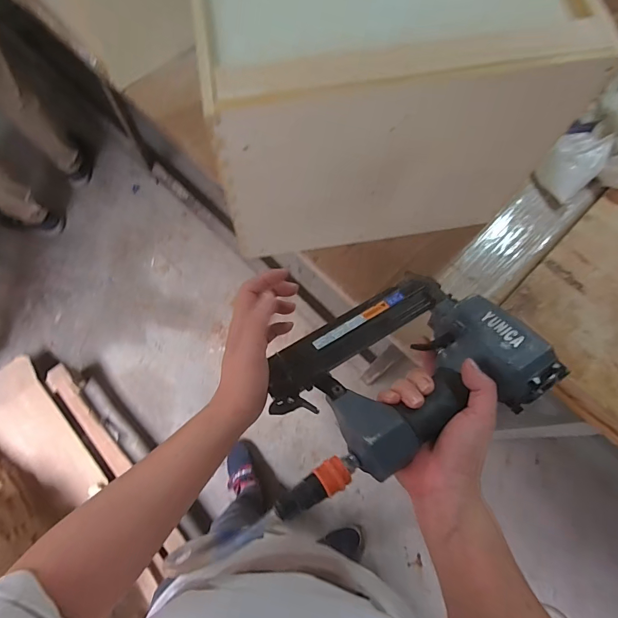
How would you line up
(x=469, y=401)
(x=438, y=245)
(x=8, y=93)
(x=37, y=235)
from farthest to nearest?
(x=37, y=235)
(x=8, y=93)
(x=438, y=245)
(x=469, y=401)

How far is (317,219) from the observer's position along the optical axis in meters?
0.565

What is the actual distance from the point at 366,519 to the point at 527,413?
0.582 meters

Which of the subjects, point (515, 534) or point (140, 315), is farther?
point (140, 315)

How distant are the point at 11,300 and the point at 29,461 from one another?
2.018ft

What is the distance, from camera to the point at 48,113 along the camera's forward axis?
1619 millimetres

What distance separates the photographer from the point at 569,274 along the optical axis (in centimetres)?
60.5

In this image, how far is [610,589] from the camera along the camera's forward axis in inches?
44.38

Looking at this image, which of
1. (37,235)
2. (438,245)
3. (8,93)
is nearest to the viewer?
(438,245)

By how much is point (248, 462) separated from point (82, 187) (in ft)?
4.101

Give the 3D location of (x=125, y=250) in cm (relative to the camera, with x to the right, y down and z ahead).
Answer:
(-70.5, -22.3, 147.5)

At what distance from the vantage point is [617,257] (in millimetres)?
616

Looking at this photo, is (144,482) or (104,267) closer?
(144,482)

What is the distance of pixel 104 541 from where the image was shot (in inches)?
10.88

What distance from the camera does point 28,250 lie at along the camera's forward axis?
4.639 ft

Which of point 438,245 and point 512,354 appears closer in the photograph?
point 512,354

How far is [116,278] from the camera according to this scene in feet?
4.689

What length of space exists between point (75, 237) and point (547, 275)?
5.043 feet

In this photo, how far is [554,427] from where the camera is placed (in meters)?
0.769

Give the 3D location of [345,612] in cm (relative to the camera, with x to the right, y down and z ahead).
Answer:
(2.7, 23.0, 28.8)

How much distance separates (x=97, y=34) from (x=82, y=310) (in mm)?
991

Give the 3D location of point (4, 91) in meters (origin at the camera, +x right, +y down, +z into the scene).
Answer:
(-0.900, -0.640, 1.140)

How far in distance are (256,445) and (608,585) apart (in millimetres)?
1089
